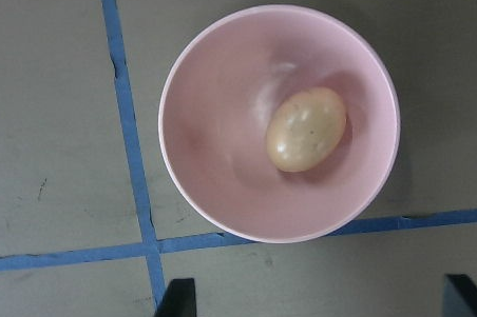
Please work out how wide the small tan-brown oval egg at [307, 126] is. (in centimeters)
5.6

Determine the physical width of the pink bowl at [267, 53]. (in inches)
5.3

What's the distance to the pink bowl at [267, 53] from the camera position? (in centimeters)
30.0

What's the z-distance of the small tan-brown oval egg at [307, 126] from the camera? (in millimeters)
286

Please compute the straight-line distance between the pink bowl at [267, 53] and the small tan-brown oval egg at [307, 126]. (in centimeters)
5.3

